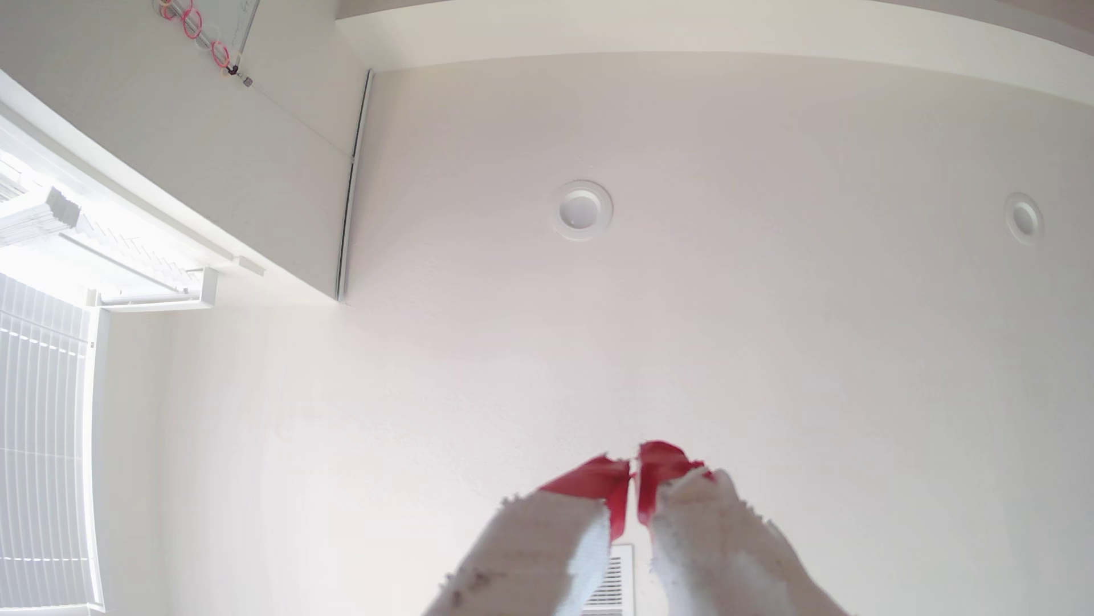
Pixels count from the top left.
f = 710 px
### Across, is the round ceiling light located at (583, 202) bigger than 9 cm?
No.

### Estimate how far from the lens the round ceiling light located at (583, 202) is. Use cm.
Around 55.4 cm.

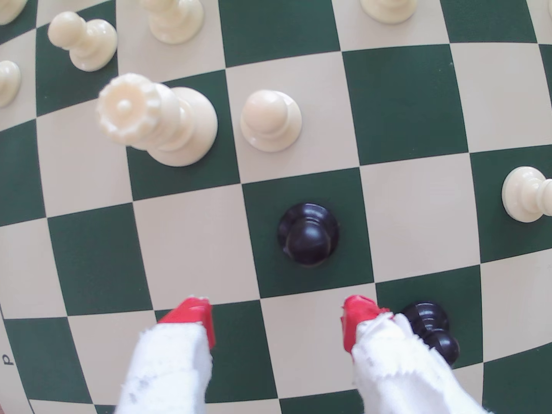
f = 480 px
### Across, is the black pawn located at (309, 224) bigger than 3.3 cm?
No.

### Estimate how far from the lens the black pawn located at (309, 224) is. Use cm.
Around 13.6 cm.

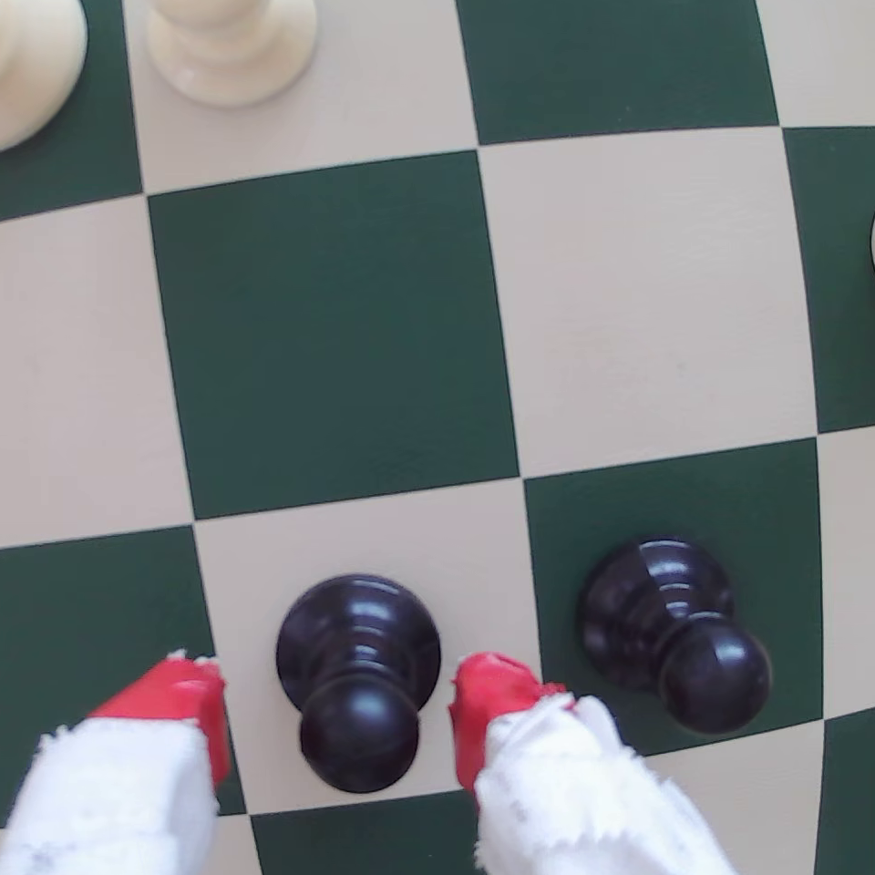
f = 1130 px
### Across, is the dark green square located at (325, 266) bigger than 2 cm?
Yes.

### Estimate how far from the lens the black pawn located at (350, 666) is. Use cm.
Around 10.8 cm.

